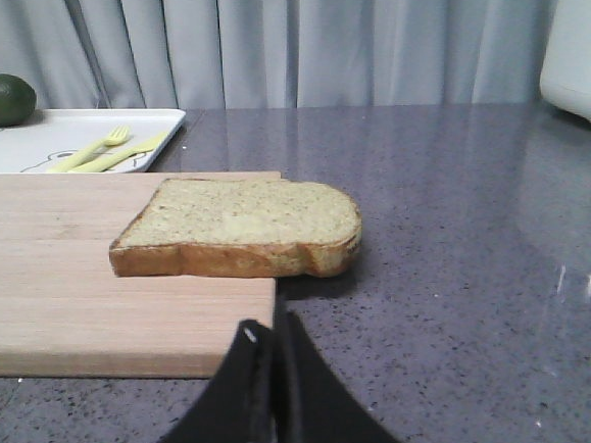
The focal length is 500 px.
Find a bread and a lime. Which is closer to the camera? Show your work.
Bread: pixel (222, 229), depth ≈ 29.5 cm
Lime: pixel (2, 99), depth ≈ 63.6 cm
Comparison: 29.5 < 63.6
Closer: bread
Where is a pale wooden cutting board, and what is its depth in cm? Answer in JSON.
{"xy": [34, 303], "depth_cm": 26.3}
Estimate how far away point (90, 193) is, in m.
0.40
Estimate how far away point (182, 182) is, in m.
0.37
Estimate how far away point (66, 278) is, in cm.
28.5
